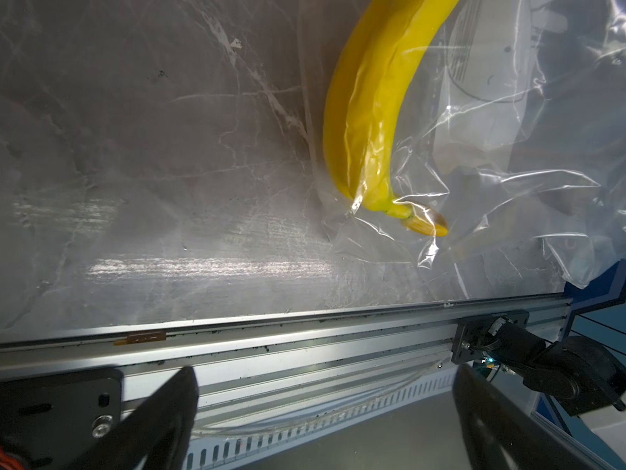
How far off is the surface at (384, 303) from whoever took this picture? I need it in meters. A rough figure will do.
0.31 metres.
does the surface at (156, 253) sit closer to the lens than the surface at (304, 440) does
Write 1 for yes and 0 for no.
1
How far off is the surface at (530, 247) from whoever took this picture? I need it in meters. A rough figure will do.
0.43 metres.
Which has the larger distance to the camera, the surface at (267, 448) or the surface at (411, 343)?
The surface at (411, 343).
